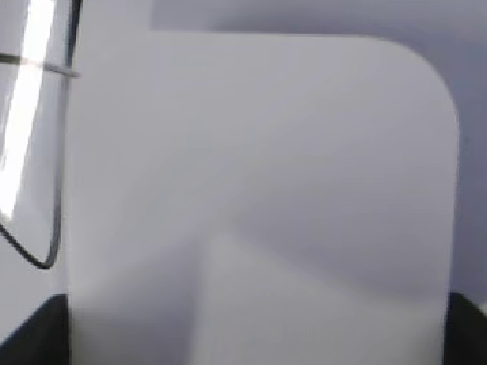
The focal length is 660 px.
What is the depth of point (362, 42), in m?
0.105
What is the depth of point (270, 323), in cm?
11.2
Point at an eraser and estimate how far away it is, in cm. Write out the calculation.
Location: (265, 289)
Edge pixels: (68, 289), (448, 289)
Apparent span = 448 − 68 = 380 px
True span ≈ 6.3 cm
Distance = focal length × true span ÷ apparent span = 660 × 6.3 ÷ 380 = 10.9 cm
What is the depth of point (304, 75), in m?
0.106
